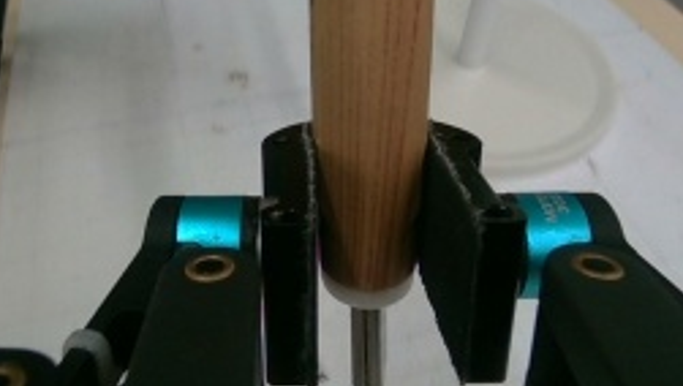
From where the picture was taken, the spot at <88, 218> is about 34.6 cm away.
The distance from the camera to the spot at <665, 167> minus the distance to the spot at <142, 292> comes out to 32.0 cm.
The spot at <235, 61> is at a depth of 44.8 cm.
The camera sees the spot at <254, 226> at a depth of 8.2 cm.
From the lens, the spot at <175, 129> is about 39.7 cm away.
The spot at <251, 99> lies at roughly 42.1 cm from the camera.
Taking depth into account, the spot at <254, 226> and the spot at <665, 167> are 38.1 cm apart.
